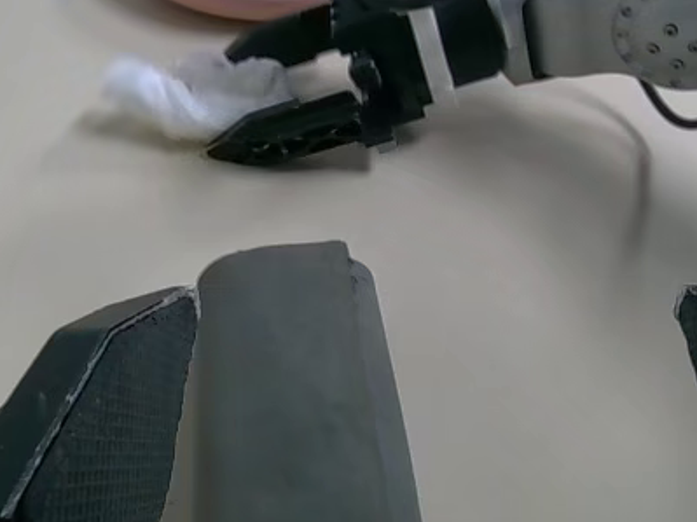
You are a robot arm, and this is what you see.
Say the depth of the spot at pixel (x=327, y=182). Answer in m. 0.321 m
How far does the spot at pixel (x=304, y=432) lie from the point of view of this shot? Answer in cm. 20.1 cm
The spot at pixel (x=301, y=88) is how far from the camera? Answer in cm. 37.4 cm
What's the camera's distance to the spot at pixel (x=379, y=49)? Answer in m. 0.303 m
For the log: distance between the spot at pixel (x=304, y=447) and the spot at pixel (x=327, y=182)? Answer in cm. 15.3 cm
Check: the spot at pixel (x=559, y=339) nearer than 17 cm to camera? no
